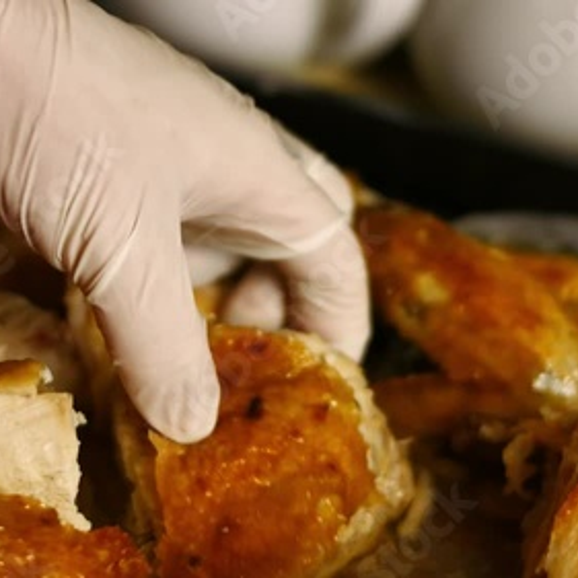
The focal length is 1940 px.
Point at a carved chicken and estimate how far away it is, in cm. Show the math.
Pixel: (266, 463)
Endpoints: (130, 476), (402, 451)
Size in pixels = sqrt((402 - 130)^2 + (476 - 451)^2) = 273 px
Real size: about 7.9 cm
Distance from the camera = focal length * real size / size in pixels = 1940 * 7.9 / 273 = 56.1 cm
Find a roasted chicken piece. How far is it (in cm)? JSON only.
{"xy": [513, 330], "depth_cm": 61.5}
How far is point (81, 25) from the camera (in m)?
0.536
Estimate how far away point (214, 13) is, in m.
0.743
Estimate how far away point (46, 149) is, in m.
0.529
